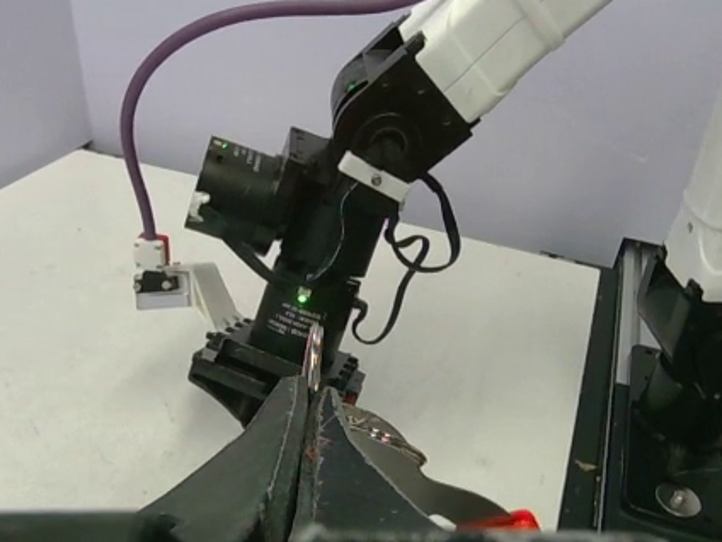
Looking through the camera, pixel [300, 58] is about 815 mm away.
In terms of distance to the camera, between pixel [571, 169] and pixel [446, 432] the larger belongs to pixel [571, 169].
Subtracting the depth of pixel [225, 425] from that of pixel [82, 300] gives 123 mm.
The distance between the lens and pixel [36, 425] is 488 mm.
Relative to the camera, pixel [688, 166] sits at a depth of 731 mm.
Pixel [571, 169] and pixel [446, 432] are 388 mm apart.
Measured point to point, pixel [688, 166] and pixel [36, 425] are 679 mm apart.
